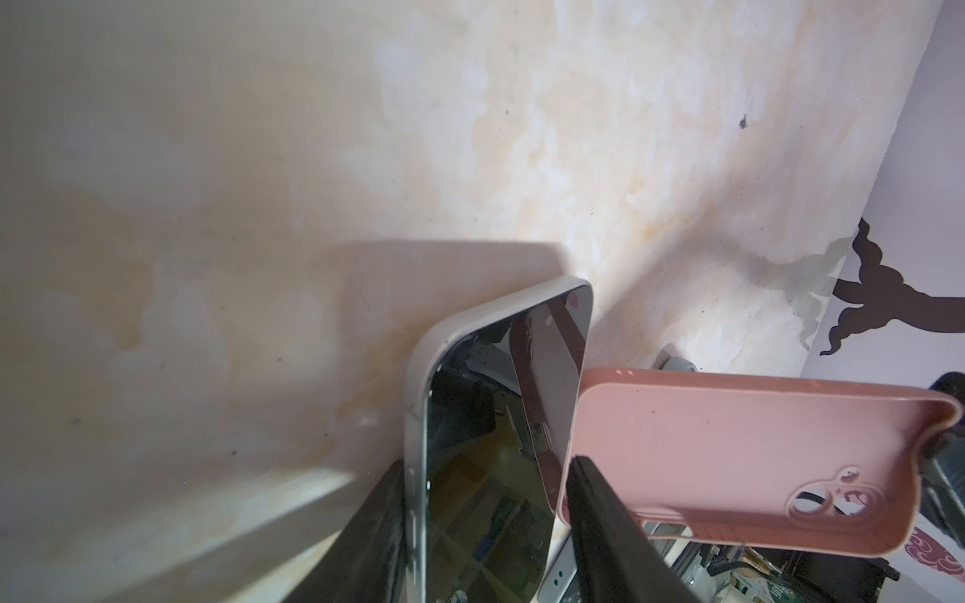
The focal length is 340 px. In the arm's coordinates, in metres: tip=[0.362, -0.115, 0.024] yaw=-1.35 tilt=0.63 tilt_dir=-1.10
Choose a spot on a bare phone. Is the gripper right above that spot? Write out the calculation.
Bare phone: pixel (494, 371)
Spot straight below the gripper: (472, 467)
Offset right in the image ≈ 0.006 m
Offset up in the image ≈ 0.028 m
Image right, in the arm's axes = (cos(yaw), sin(yaw)) = (cos(-1.35), sin(-1.35)) = (0.219, -0.976)
Image up, in the arm's axes = (-sin(yaw), cos(yaw)) = (0.976, 0.219)
Move = offset right × image right + offset up × image up = 0.006 × (0.219, -0.976) + 0.028 × (0.976, 0.219) = (0.029, 0.000) m
Goal = tip + move = (0.362, -0.115) + (0.029, 0.000) = (0.391, -0.115) m
Length of the move = √(0.029² + 0.000²) = 0.029 m
Lined up (within 0.02 m)? 0.029 ≥ 0.02, so no
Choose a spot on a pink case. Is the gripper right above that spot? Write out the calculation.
Pink case: pixel (708, 448)
Spot straight below the gripper: (472, 467)
Offset right in the image ≈ 0.105 m
Offset up in the image ≈ -0.031 m, after correcting for the viewing angle (in raw pixels, the point is above the landing spot)
Image right, in the arm's axes = (cos(yaw), sin(yaw)) = (cos(-1.35), sin(-1.35)) = (0.219, -0.976)
Image up, in the arm's axes = (-sin(yaw), cos(yaw)) = (0.976, 0.219)
Move = offset right × image right + offset up × image up = 0.105 × (0.219, -0.976) + (-0.031) × (0.976, 0.219) = (-0.007, -0.109) m
Goal = tip + move = (0.362, -0.115) + (-0.007, -0.109) = (0.355, -0.224) m
Length of the move = √((-0.007)² + (-0.109)²) = 0.109 m
Lined up (within 0.02 m)? 0.109 ≥ 0.02, so no
